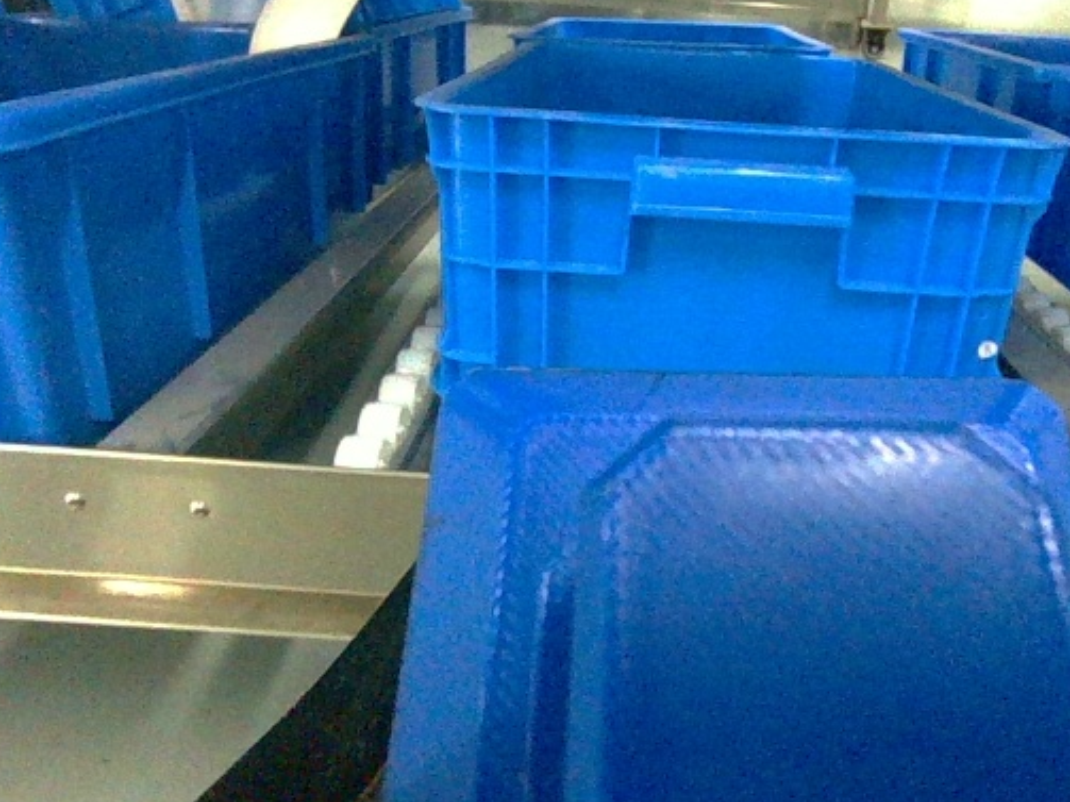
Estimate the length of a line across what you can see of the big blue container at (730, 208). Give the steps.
True span ~ 29.0 cm
Endpoints: (440, 208), (1038, 210)
Span in pixels = sqrt((1038 - 440)**2 + (210 - 208)**2) = 598 px
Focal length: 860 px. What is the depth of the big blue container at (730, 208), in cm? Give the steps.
Depth = focal length * true span / span in pixels = 860 * 29.0 / 598 = 41.7 cm
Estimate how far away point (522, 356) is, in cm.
44.8
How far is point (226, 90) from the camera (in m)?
0.49
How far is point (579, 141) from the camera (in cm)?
39.9
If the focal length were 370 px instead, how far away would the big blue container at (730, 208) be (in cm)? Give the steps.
Depth = focal length * true span / span in pixels = 370 * 29.0 / 598 = 17.9 cm
